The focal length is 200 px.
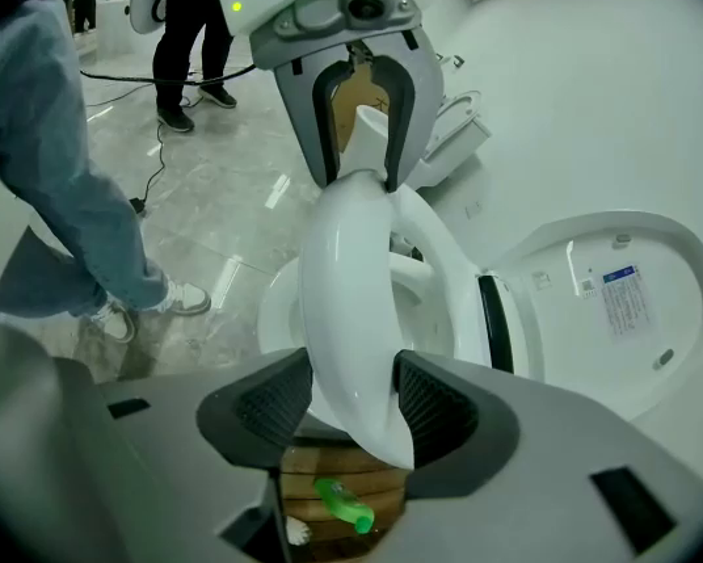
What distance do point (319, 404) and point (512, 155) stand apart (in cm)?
113.8

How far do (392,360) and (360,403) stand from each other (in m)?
0.032

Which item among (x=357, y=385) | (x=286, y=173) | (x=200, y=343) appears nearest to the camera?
(x=357, y=385)

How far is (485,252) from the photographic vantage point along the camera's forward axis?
2.234 feet

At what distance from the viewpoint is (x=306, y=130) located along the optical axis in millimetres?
111

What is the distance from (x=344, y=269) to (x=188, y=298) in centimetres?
65.1

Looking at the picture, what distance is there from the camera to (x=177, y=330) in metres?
0.511

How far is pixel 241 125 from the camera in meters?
0.889

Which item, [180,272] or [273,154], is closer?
[180,272]

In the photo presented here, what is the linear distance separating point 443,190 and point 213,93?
62.80 inches

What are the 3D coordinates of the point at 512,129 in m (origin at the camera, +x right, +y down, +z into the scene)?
(0.814, -0.742, 0.652)

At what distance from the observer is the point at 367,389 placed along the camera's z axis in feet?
0.359

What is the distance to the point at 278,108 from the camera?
3.582 feet

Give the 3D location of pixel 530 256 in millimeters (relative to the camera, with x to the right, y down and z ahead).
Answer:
(448, -50, 393)

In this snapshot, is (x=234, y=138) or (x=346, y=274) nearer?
(x=346, y=274)

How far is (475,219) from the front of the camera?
0.770 meters

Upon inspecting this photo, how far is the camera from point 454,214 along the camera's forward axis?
903mm

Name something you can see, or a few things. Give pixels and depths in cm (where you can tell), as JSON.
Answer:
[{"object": "bottle", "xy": [340, 504]}, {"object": "bowl", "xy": [280, 310], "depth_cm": 30.2}]
